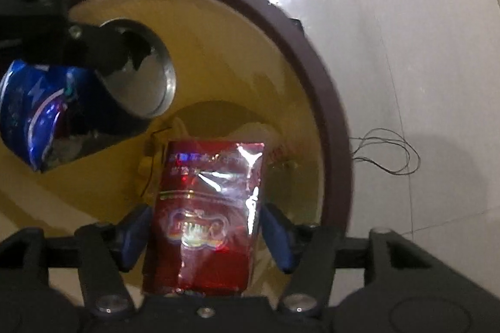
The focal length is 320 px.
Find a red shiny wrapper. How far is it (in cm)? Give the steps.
Position in the image: (205, 224)
Endpoints: (154, 214), (258, 222)
Size in the image = sqrt((258 - 154)**2 + (222 - 214)**2) = 104 px
Actual size ~ 4.3 cm
Distance = focal length * actual size / size in the image = 320 * 4.3 / 104 = 13.2 cm
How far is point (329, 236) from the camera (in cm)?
8.5
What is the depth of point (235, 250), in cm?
12.1
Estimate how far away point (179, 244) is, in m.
0.123
